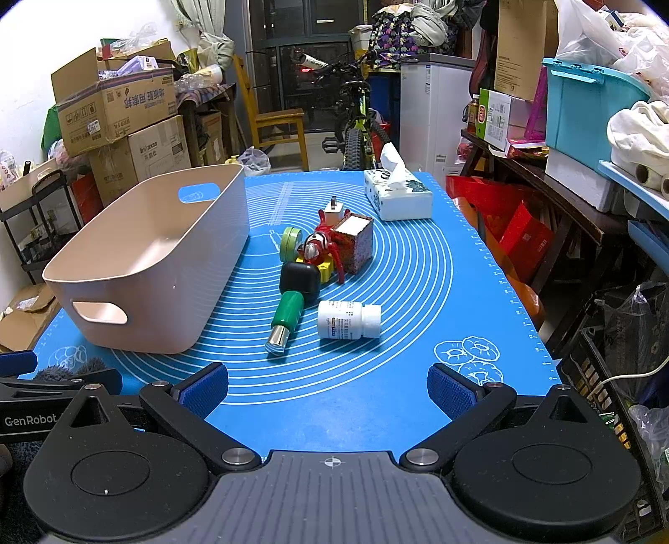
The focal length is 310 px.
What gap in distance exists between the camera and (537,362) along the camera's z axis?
0.908ft

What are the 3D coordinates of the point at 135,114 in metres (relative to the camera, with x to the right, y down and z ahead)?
(-0.722, -0.657, 0.834)

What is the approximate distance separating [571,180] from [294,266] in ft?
2.63

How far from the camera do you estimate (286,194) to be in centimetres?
63.4

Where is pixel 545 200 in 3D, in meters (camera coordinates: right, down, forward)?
(0.746, -0.329, 0.876)

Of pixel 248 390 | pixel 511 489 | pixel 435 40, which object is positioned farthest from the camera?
pixel 435 40

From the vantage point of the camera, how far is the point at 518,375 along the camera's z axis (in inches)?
10.55

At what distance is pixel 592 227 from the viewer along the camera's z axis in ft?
1.67

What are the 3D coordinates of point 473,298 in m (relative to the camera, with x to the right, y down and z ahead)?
(0.174, 0.004, 0.360)

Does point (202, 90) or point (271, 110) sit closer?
point (202, 90)

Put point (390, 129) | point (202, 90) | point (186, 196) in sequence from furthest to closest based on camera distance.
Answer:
point (390, 129) → point (202, 90) → point (186, 196)

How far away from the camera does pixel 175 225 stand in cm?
50.2

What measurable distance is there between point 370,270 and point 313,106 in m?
3.23

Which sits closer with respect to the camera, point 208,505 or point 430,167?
point 208,505

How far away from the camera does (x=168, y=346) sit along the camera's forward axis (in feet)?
0.95

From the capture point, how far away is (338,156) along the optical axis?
2365mm

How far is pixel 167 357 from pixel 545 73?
1.13m

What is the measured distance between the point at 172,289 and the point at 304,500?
259 mm

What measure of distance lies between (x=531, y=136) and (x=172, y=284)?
1.10 metres

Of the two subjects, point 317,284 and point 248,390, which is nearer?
point 248,390

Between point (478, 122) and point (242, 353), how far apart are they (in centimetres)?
125.5

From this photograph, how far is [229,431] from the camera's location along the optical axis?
24.1cm

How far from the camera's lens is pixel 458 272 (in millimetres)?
401
